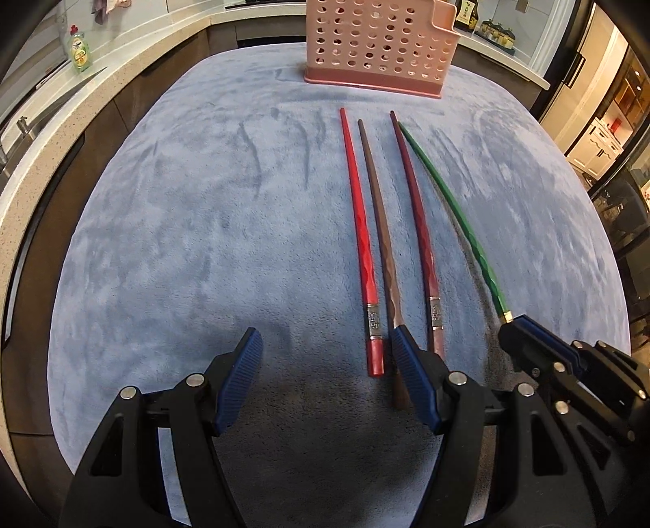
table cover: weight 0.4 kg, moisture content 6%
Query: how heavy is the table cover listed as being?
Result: the table cover is listed at 0.4 kg.
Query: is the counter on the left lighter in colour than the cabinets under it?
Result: yes, it's lighter
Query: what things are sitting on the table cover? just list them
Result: four thin sticks, a pink basket
Query: does the camera sit more than 10in from the blue cloth at pixel [183, 223]
Yes or no?
Result: No
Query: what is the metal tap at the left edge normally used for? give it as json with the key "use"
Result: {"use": "running water into the sink"}
